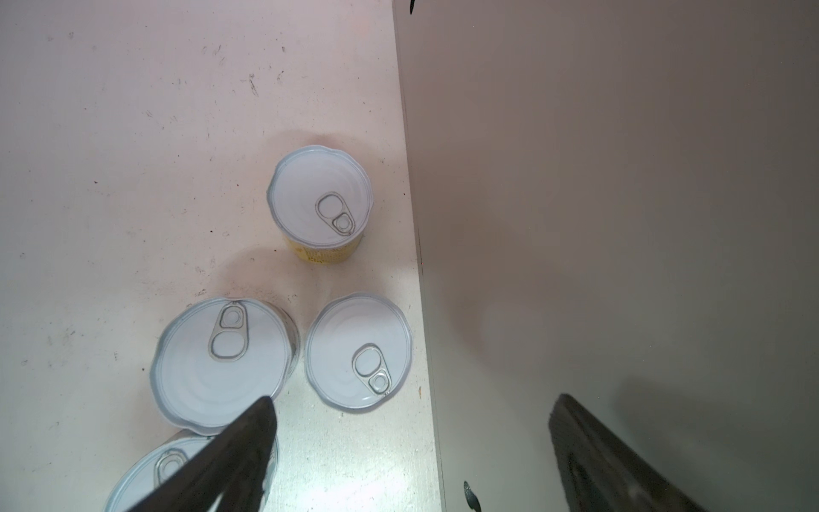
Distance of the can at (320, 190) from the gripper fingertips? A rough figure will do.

The can at (320, 190) sits 0.16 meters from the gripper's fingertips.

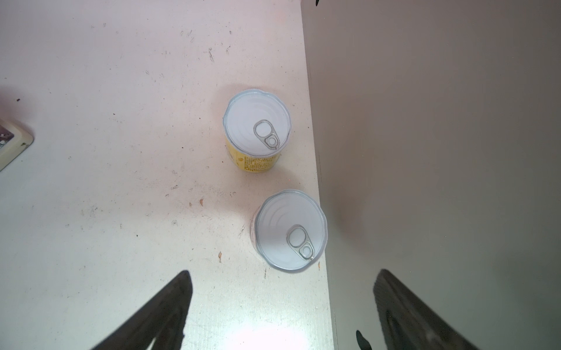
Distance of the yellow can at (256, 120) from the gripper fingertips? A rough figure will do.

The yellow can at (256, 120) sits 0.16 meters from the gripper's fingertips.

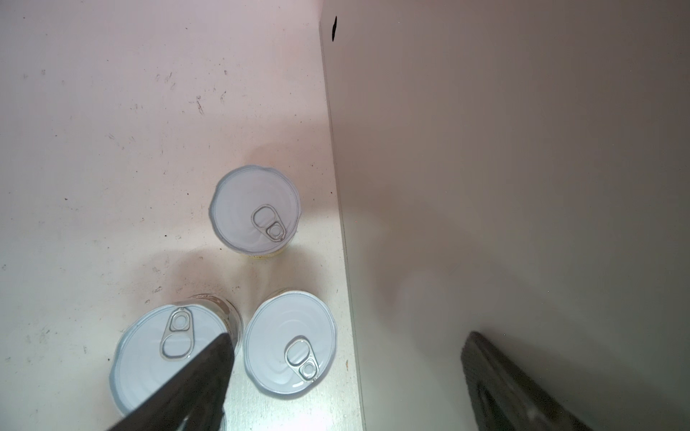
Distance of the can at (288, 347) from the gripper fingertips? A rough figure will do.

The can at (288, 347) sits 0.12 meters from the gripper's fingertips.

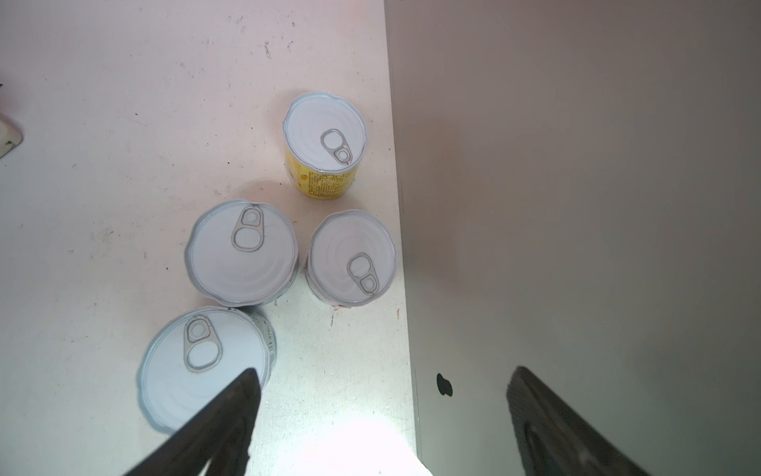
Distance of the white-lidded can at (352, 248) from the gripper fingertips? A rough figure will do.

The white-lidded can at (352, 248) sits 0.13 meters from the gripper's fingertips.

